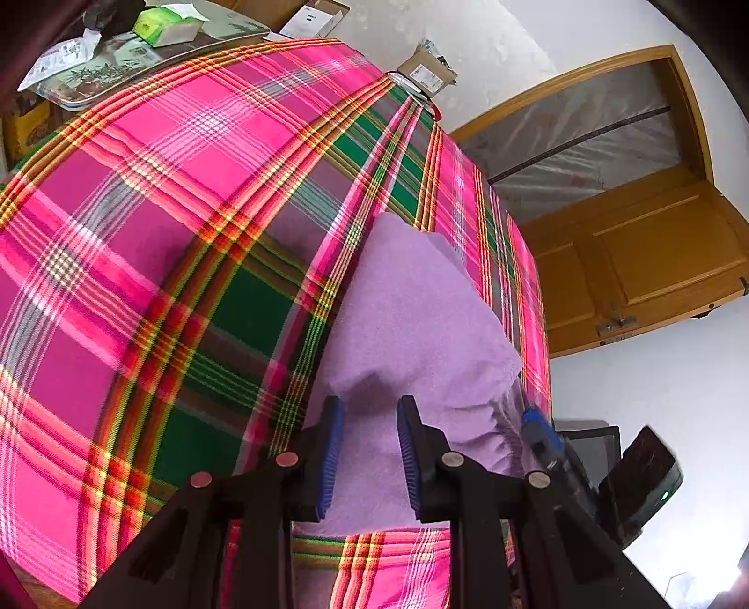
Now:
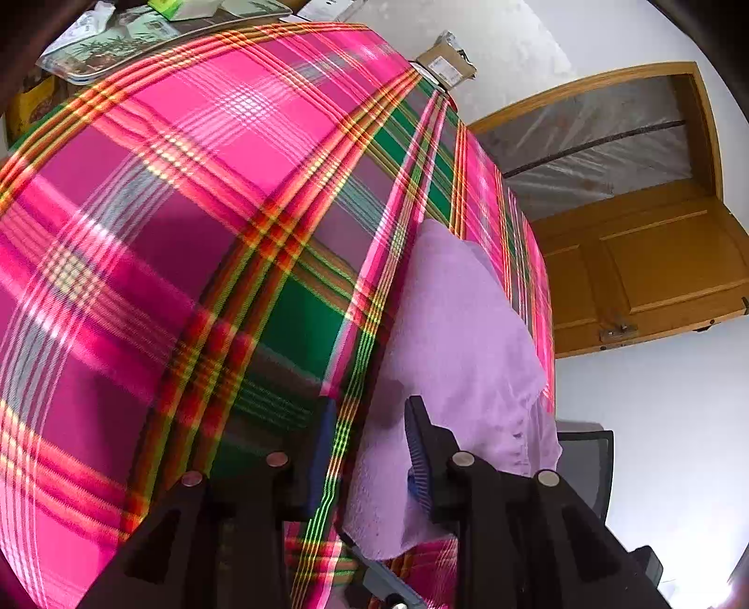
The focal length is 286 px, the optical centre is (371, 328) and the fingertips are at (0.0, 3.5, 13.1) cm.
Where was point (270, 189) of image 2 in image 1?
[227, 194]
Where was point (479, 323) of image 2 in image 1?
[437, 306]
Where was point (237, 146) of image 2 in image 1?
[199, 160]
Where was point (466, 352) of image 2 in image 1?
[419, 335]
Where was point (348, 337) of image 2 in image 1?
[296, 321]
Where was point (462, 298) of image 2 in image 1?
[409, 281]
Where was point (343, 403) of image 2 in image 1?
[292, 381]
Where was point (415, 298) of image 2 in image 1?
[358, 282]
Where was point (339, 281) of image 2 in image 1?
[289, 270]
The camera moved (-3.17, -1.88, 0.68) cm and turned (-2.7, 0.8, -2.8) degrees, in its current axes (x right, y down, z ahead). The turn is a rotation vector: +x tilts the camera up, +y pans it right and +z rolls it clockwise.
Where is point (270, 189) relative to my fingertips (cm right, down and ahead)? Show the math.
Same point in image 1: (227, 194)
Lens distortion: too large to triangulate
Depth by eye ≈ 13.1 cm
Right of the camera ≈ -5.3 cm
Down from the camera ≈ -7.3 cm
From the fingertips = (right, down, depth) - fingertips = (-5.3, -7.3, 13.1) - (0.0, 3.5, 13.1) = (-5.3, -10.8, 0.0) cm
Is that point where the fingertips would close? no
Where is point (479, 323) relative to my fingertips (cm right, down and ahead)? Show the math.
Same point in image 1: (437, 306)
Lens distortion: too large to triangulate
Depth by eye ≈ 19.5 cm
Right of the camera ≈ 7.7 cm
Down from the camera ≈ -0.3 cm
From the fingertips = (right, down, depth) - fingertips = (7.7, -0.3, 19.5) - (0.0, 3.5, 13.1) = (7.7, -3.8, 6.4) cm
Is that point where the fingertips would close? no
